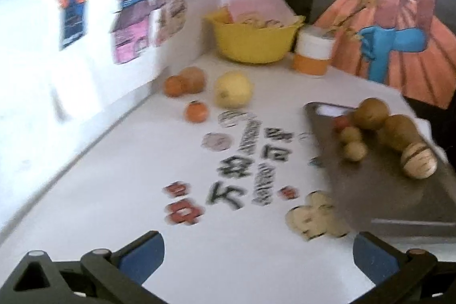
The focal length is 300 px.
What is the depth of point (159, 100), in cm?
41.8
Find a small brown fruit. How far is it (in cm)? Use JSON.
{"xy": [372, 113], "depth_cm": 42.1}
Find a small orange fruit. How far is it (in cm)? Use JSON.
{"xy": [197, 113], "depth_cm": 37.4}
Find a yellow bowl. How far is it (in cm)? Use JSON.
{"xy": [241, 42], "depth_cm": 56.5}
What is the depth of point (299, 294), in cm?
20.2
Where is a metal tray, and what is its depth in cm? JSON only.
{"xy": [377, 199], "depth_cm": 31.1}
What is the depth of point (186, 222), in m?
0.24
